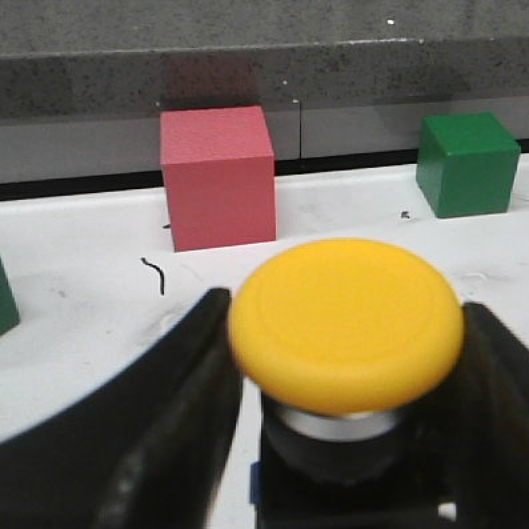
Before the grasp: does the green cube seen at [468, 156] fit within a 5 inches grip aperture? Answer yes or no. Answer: yes
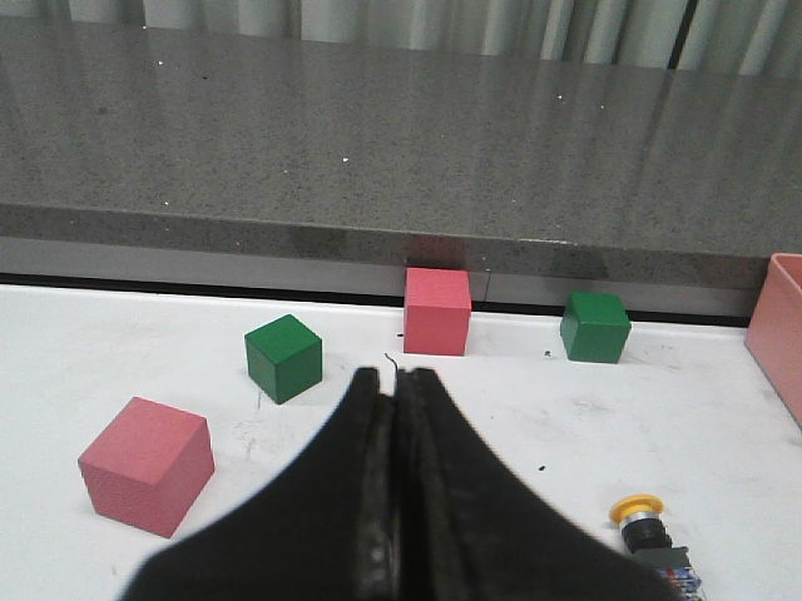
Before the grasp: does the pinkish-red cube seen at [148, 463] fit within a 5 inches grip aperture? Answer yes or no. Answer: yes
